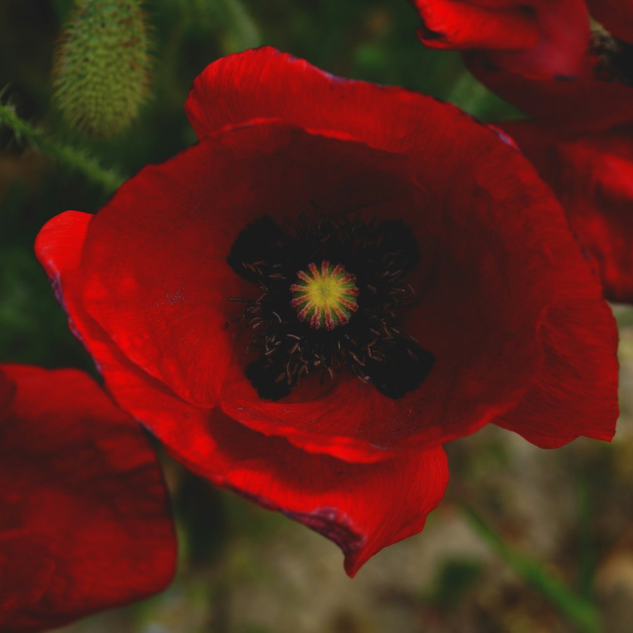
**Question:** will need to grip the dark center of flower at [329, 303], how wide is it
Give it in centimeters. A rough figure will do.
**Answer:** Roughly 3 centimeters.

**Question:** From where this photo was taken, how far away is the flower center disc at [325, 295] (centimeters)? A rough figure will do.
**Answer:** 15 centimeters.

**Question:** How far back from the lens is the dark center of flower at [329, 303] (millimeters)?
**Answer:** Its depth is about 146 millimeters.

